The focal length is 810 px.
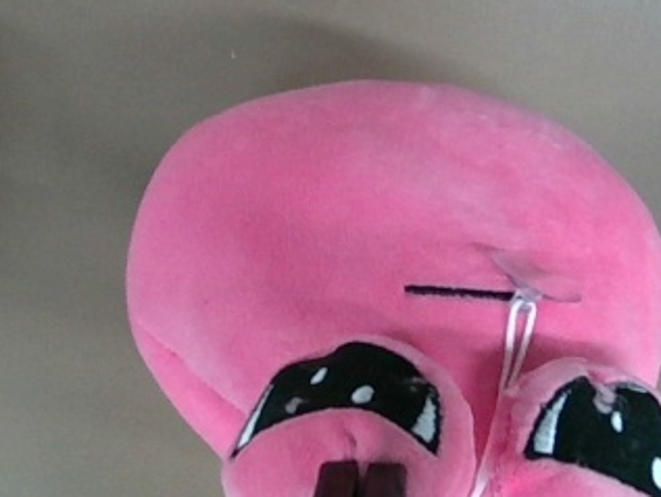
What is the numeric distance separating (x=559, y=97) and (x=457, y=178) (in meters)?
0.26

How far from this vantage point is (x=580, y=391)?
17.5cm

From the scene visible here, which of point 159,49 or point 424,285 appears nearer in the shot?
point 424,285

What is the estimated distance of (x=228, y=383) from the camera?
0.21 meters

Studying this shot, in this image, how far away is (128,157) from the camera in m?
0.50

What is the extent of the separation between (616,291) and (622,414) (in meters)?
0.04

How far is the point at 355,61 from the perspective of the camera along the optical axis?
458 millimetres

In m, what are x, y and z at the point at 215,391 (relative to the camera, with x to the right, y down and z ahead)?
(-0.030, 0.037, 0.219)

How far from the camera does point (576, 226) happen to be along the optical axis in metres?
0.20

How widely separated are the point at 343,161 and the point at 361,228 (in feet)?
0.07

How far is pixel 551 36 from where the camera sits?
435 mm

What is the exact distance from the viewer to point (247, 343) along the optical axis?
210 millimetres

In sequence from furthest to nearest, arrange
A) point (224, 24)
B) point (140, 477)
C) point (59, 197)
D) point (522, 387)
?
point (140, 477) > point (59, 197) > point (224, 24) > point (522, 387)

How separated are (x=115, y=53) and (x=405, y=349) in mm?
355

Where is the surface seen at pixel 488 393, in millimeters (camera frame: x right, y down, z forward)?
(38, 35, 193)

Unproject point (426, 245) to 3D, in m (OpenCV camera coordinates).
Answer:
(0.025, -0.001, 0.207)

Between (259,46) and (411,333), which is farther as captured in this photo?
(259,46)

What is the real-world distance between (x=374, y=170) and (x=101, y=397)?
1.362 feet

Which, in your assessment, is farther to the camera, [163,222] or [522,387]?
[163,222]

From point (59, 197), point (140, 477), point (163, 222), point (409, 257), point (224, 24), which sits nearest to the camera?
point (409, 257)

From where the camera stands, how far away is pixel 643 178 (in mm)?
458

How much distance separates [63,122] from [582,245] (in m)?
0.38

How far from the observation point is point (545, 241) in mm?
202
